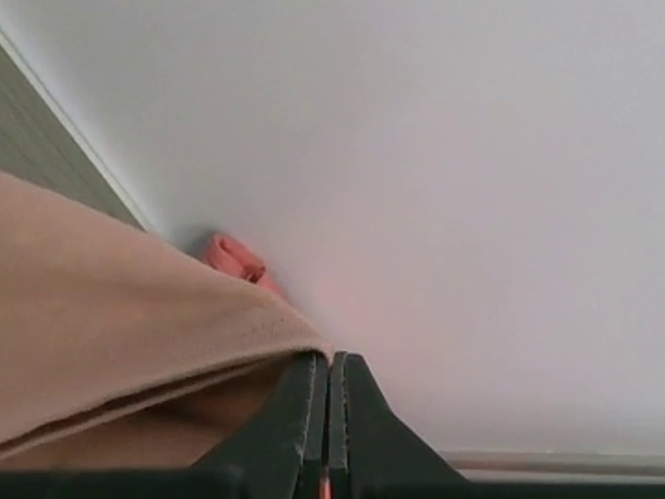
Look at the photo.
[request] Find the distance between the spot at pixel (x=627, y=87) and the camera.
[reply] 38 centimeters
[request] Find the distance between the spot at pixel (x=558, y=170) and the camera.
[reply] 43 centimeters
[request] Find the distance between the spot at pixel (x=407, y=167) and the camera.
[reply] 47 centimeters
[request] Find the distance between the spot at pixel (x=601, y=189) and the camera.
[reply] 43 centimeters
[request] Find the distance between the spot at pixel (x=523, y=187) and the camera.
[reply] 45 centimeters
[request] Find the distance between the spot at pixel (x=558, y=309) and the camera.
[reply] 50 centimeters
